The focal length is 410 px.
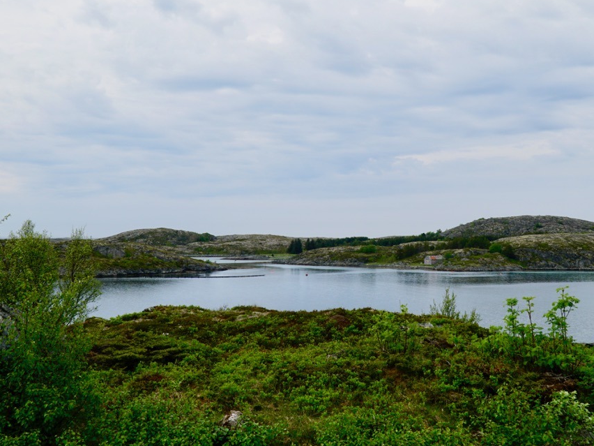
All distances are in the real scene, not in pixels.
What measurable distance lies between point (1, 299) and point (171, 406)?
1860 cm

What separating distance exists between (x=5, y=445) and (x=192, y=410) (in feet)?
15.7

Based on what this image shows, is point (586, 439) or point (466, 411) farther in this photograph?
point (466, 411)

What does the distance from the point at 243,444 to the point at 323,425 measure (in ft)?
8.10

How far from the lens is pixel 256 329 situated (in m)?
27.5

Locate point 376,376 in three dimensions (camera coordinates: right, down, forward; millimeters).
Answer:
(3455, 6518, 17252)

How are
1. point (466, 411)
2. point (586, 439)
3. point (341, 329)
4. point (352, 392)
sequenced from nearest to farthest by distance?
point (586, 439) → point (466, 411) → point (352, 392) → point (341, 329)

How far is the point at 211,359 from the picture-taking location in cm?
2217

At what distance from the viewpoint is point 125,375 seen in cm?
1944

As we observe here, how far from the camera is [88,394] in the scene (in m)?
13.3

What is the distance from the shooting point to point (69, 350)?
1399 centimetres

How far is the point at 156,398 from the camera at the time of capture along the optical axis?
15657 mm

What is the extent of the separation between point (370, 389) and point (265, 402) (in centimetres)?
405

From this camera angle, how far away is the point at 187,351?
22.9 m

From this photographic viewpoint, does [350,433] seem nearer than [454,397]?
Yes

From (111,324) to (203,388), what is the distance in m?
16.3

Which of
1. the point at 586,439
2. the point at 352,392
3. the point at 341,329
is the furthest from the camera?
the point at 341,329

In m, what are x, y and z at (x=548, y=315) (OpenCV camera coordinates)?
(9.92, 3.66, 15.24)

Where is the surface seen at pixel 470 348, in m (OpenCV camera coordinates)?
(8.22, 5.94, 18.68)

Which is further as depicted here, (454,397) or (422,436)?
(454,397)

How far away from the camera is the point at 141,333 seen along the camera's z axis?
86.8ft

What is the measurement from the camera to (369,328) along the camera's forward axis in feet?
79.1

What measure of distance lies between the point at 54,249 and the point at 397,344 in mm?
38614
